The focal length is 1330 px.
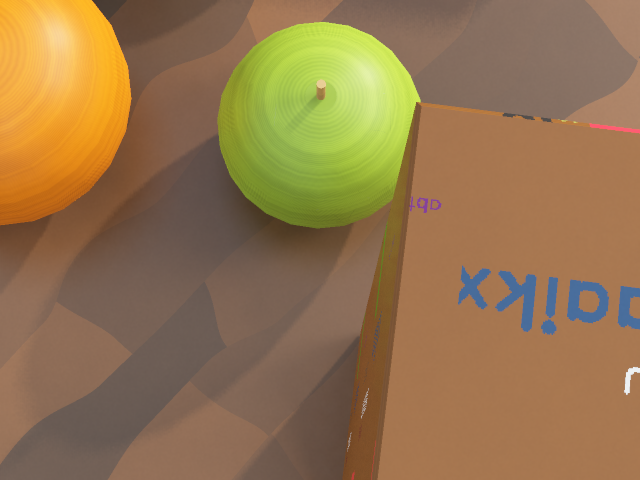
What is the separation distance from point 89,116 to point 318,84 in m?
0.065

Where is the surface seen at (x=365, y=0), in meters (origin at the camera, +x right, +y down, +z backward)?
(0.015, -0.079, -0.438)

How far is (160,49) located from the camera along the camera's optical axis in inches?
17.08

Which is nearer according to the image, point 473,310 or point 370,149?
point 473,310

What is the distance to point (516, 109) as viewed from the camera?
430 millimetres

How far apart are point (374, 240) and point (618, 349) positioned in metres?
0.238

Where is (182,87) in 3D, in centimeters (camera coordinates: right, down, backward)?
(-4.4, -4.9, -43.1)

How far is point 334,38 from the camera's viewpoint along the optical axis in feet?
1.249

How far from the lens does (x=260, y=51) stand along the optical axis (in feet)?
1.262

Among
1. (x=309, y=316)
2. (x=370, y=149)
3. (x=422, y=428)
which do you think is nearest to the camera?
(x=422, y=428)

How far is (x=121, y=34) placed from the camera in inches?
17.12

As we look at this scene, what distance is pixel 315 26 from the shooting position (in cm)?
38.7

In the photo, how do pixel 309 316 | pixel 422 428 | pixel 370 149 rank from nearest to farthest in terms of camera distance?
pixel 422 428
pixel 370 149
pixel 309 316

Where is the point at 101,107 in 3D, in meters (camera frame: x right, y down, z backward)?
(-0.061, -0.037, -0.375)

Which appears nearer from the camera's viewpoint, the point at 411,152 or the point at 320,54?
the point at 411,152

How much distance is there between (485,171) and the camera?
19.0 centimetres

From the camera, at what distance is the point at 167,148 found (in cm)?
42.7

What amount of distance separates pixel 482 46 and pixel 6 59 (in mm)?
158

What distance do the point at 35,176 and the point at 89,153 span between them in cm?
1.7

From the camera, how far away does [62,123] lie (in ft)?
1.199

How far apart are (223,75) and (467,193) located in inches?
9.96

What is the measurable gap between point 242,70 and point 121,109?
0.037 metres
